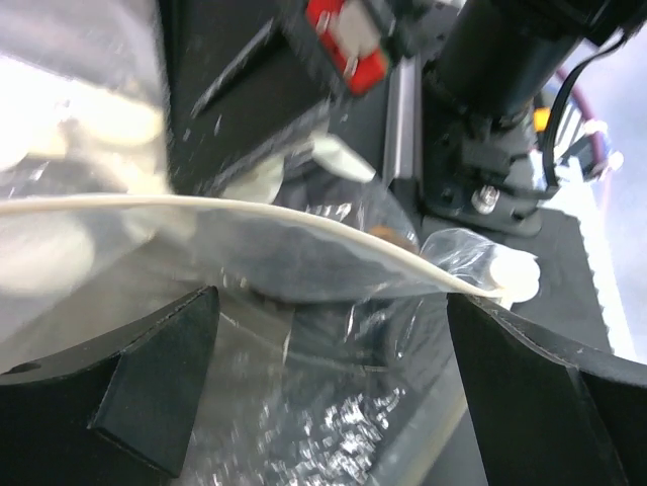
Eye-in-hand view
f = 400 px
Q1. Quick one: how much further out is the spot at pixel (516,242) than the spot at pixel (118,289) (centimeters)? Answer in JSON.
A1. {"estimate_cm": 5.4}

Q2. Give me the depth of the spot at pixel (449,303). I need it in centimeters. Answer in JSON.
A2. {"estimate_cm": 14.8}

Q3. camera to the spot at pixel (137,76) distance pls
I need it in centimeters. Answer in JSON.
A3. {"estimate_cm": 19.8}

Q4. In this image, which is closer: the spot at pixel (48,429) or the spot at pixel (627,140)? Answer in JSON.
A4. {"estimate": "spot at pixel (48,429)"}

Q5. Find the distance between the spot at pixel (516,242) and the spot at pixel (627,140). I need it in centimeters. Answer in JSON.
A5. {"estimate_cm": 17.2}

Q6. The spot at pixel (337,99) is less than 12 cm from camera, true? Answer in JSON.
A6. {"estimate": true}

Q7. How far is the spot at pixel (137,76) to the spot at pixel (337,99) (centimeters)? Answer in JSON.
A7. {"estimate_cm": 15.5}

